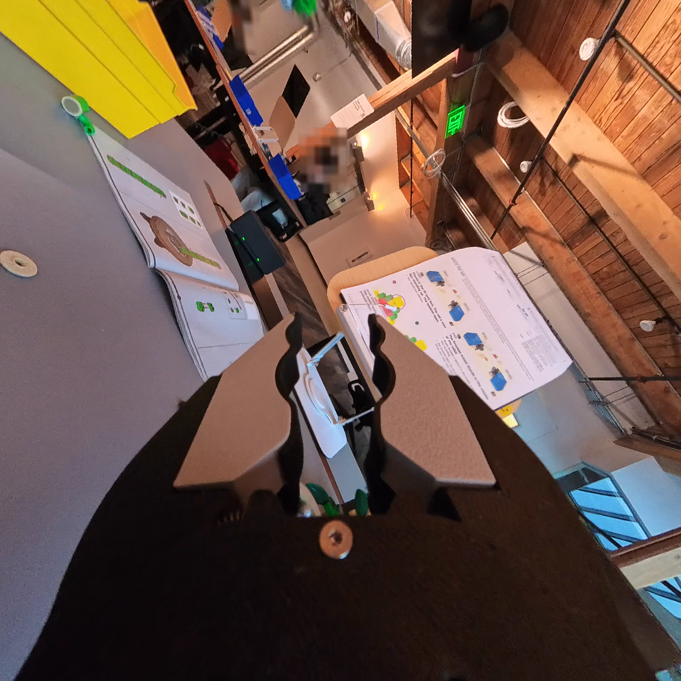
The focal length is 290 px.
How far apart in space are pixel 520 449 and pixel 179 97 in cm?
53.5

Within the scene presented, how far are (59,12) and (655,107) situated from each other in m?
3.54

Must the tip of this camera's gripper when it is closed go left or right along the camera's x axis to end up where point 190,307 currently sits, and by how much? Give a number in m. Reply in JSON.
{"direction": "left", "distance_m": 0.160}

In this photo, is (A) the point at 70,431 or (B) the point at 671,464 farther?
(B) the point at 671,464

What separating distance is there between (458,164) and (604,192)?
2623 mm

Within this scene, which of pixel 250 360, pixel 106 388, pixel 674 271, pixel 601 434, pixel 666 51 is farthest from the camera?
pixel 601 434

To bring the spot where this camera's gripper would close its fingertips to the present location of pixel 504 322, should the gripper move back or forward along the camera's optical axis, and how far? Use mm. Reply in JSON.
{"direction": "forward", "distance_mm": 355}

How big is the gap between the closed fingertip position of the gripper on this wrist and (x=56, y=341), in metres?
0.18

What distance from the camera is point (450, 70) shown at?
121.32 inches

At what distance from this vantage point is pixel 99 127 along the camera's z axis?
0.34 meters

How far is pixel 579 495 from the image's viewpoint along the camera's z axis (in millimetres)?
3896

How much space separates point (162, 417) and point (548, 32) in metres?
4.23

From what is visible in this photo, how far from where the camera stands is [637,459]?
3.31 meters

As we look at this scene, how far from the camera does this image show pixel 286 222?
2802mm

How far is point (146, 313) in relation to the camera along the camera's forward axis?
261 millimetres

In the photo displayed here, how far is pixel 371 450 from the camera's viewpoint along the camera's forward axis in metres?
0.08

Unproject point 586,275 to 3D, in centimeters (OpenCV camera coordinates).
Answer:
(307.7, -82.0, 358.0)

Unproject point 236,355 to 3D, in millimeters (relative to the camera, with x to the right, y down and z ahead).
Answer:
(-133, 20, 364)

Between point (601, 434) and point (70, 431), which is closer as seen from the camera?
point (70, 431)

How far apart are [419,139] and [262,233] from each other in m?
5.24

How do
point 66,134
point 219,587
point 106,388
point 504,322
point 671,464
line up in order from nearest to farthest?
1. point 219,587
2. point 106,388
3. point 66,134
4. point 504,322
5. point 671,464

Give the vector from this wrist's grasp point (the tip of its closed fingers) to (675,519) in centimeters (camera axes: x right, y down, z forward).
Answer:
(362.1, 194.5, 293.7)

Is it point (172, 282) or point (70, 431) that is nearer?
point (70, 431)

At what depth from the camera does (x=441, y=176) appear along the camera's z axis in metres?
4.49

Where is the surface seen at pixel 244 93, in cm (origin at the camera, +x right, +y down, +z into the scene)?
(-75.9, -195.9, 226.9)

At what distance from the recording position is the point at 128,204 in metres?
0.31

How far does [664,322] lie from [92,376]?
14.646ft
